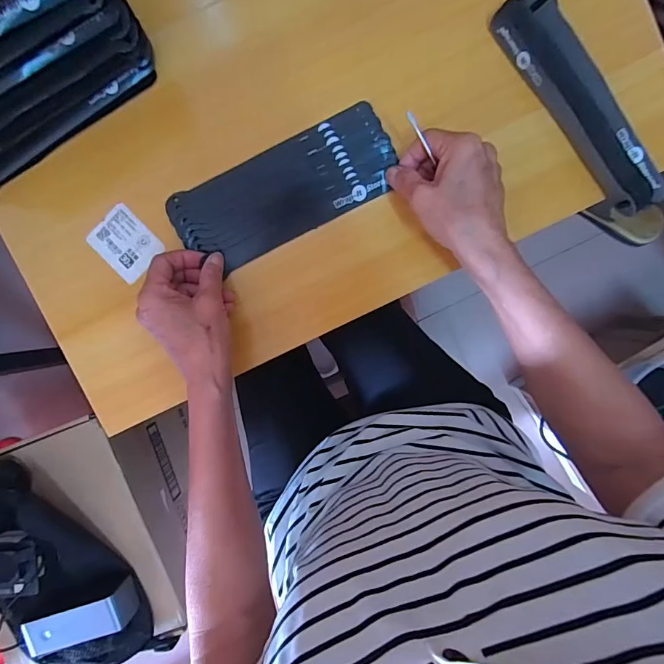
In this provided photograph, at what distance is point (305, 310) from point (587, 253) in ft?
2.446

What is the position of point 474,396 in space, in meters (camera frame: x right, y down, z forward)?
(0.173, 0.081, 0.500)

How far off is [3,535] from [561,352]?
2.227 ft

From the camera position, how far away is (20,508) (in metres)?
0.477

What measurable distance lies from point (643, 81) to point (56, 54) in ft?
1.607

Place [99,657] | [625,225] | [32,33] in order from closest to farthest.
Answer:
[32,33]
[99,657]
[625,225]

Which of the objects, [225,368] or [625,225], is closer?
[225,368]

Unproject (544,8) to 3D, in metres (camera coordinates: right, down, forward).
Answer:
(0.169, -0.258, 0.349)

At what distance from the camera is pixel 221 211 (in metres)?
0.369

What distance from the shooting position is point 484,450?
396 mm

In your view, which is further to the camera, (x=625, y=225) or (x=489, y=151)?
(x=625, y=225)

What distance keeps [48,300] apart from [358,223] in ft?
0.968

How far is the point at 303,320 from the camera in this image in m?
0.373

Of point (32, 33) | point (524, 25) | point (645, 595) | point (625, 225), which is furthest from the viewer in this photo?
point (625, 225)

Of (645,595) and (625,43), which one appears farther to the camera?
(625,43)

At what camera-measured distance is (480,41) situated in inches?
14.75

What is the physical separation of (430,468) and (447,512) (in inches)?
2.79

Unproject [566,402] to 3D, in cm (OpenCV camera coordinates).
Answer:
(18.2, 5.6, 32.1)

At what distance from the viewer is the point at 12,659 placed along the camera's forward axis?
1.724 feet

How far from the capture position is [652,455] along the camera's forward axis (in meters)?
0.289

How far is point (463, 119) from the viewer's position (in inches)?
15.96

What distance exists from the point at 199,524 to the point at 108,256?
9.88 inches

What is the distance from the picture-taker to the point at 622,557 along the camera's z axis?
0.188 metres
